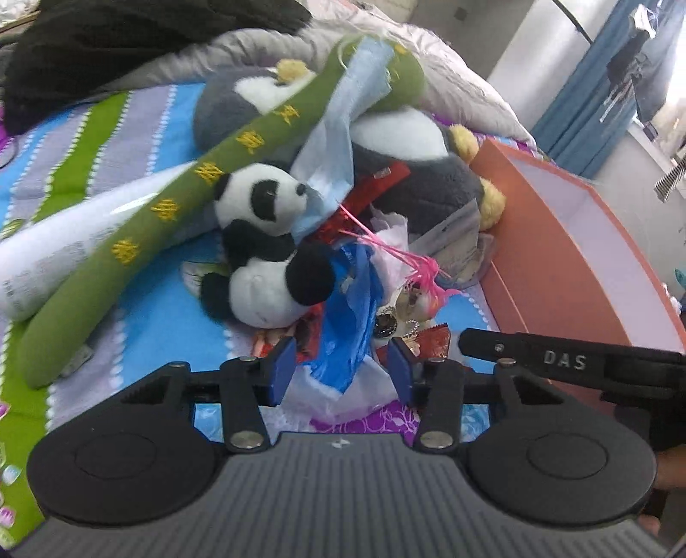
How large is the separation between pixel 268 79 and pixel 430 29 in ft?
6.387

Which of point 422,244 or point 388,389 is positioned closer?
point 388,389

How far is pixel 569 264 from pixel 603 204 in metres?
0.331

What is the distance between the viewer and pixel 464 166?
282 mm

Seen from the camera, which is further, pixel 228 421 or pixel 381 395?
pixel 381 395

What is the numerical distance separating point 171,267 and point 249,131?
0.115 metres

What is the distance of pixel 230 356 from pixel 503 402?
0.172 metres

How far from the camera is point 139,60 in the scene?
29.6 centimetres

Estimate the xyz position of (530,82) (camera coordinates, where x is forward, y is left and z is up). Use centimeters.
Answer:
(158.0, -124.0, 123.4)

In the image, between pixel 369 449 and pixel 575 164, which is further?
pixel 575 164

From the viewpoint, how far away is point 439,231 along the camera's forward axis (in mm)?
274

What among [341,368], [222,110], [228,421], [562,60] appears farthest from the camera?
[562,60]

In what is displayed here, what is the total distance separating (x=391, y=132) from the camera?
26.5cm

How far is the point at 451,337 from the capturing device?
0.734 feet

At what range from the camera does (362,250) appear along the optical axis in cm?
19.2

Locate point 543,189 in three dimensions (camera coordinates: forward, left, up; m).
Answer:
(0.406, -0.303, 0.120)

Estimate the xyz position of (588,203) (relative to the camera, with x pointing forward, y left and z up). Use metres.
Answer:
(0.440, -0.438, 0.118)

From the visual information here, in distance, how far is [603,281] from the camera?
41.7 cm

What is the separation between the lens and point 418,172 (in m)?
0.259

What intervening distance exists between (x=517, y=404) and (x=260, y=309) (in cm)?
15.1

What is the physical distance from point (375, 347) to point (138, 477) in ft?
0.571

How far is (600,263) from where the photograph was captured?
0.423 m

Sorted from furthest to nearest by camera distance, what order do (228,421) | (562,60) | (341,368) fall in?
(562,60), (341,368), (228,421)
